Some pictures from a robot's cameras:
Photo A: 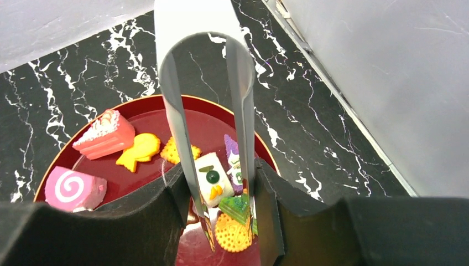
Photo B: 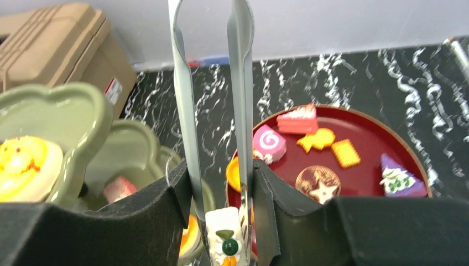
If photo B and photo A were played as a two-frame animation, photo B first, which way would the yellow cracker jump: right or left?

left

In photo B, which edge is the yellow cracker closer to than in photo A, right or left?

right

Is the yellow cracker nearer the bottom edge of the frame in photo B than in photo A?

no

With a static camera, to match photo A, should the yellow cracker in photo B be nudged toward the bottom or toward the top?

toward the bottom

